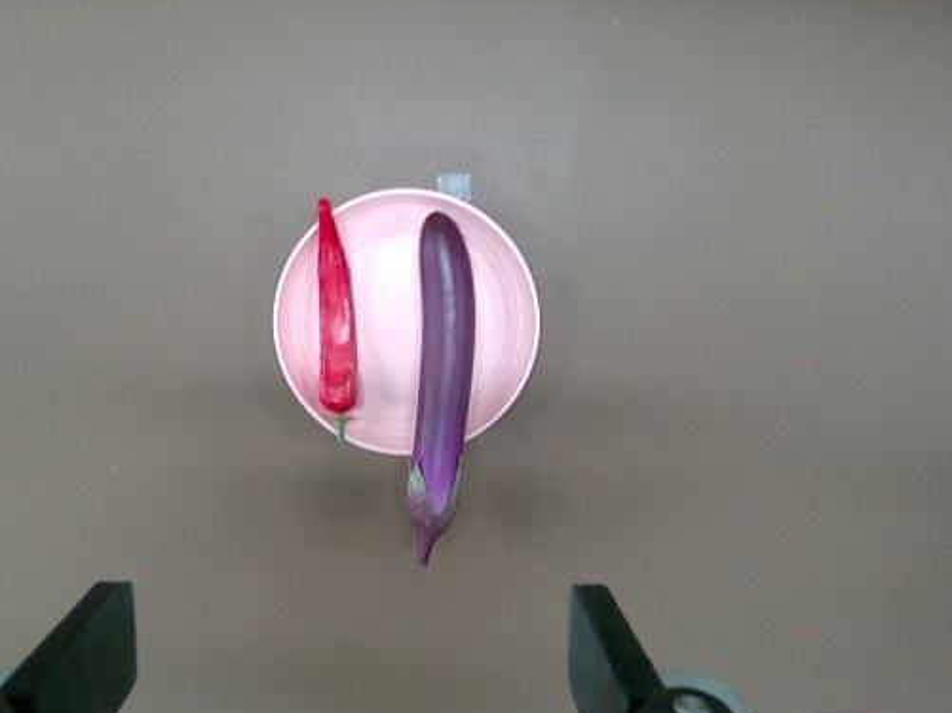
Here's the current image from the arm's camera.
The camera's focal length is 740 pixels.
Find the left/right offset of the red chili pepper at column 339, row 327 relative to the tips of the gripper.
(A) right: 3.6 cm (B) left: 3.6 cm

(B)

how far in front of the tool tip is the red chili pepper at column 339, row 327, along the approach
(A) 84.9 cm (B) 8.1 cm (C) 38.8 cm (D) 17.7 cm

(C)

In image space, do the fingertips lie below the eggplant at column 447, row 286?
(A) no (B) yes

(B)

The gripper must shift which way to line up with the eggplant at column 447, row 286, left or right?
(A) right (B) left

(A)

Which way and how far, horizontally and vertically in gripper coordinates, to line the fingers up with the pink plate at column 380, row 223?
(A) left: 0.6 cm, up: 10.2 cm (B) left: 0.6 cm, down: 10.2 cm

(A)

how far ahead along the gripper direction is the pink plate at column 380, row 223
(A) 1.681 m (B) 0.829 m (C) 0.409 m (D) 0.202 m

(C)

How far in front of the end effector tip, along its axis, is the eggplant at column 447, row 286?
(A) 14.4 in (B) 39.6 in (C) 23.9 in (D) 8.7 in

(A)

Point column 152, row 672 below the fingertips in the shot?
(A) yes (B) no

(A)

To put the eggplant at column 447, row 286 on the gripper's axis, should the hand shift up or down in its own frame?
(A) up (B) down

(A)

